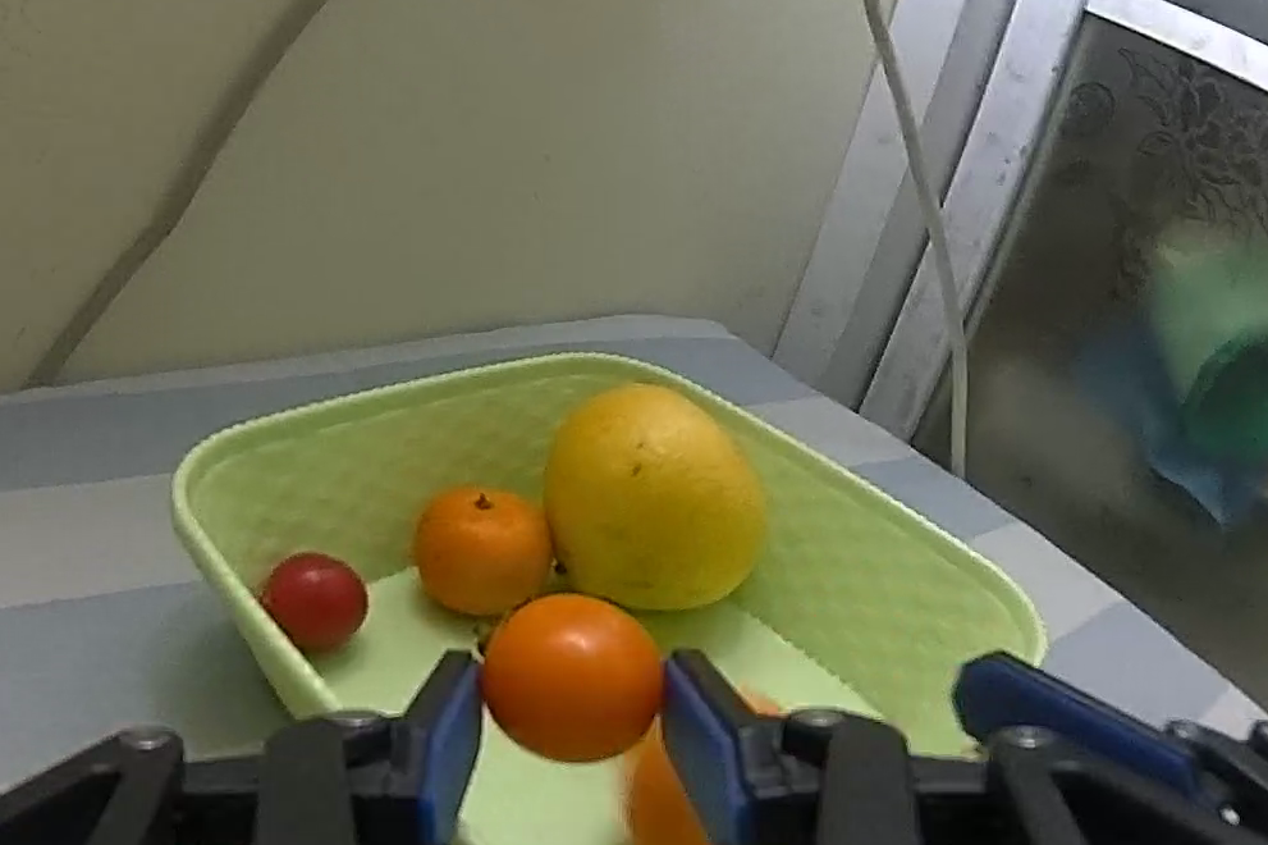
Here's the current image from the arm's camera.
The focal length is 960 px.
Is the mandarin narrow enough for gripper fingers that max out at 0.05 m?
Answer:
yes
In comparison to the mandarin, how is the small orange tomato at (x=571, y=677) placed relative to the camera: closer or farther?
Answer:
closer
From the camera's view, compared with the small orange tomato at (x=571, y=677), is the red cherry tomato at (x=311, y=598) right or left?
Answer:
left
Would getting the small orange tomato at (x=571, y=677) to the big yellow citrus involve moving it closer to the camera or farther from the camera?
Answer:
farther
